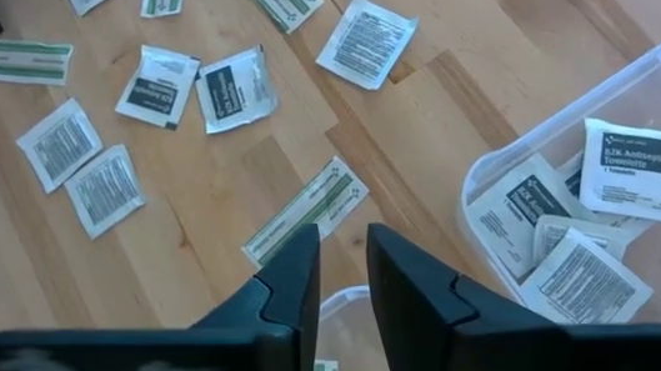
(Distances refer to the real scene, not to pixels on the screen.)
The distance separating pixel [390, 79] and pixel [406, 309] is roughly 22.0 centimetres.
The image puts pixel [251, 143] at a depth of 28.1 centimetres.
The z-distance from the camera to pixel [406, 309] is 7.8 centimetres.
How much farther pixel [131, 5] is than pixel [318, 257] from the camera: 22.1 centimetres.
